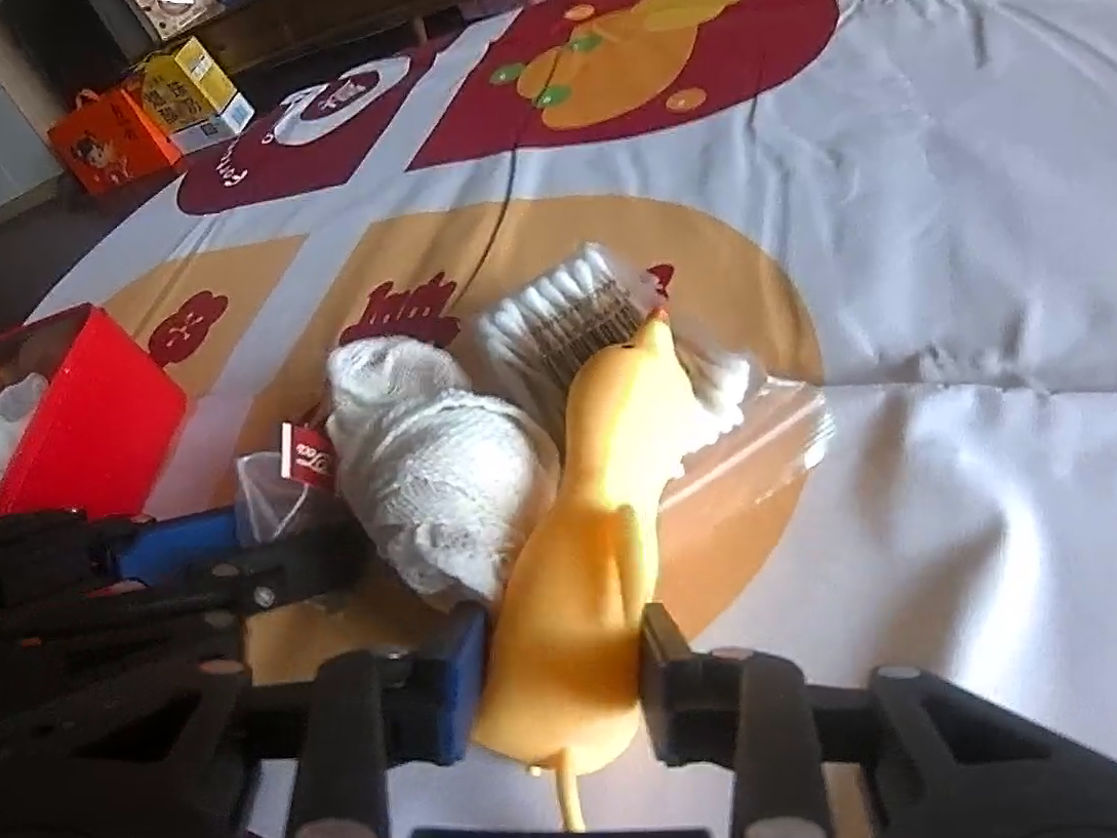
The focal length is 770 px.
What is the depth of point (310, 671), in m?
0.209
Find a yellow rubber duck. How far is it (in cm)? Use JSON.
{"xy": [560, 692], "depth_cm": 13.0}
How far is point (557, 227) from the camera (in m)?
0.297
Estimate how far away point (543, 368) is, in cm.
21.4
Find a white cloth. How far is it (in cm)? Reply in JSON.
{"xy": [446, 475], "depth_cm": 16.6}
